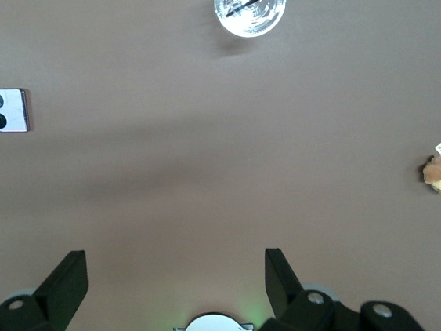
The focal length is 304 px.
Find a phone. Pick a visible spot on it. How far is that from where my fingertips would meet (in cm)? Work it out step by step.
Where the fingertips would meet: at (176, 254), depth ≈ 16.4 cm
Phone: at (6, 110), depth ≈ 60.2 cm
Forward = object depth - fingertip depth = 60.2 - 16.4 = 43.8 cm
Right of the fingertips ≈ -36.9 cm
Down from the fingertips ≈ -12.7 cm
Total distance = √(forward² + right² + down²) = √(43.8² + (-36.9)² + (-12.7)²) = 58.7 cm
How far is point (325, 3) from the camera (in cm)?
54.1
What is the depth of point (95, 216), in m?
0.667
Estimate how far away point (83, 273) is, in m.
0.146
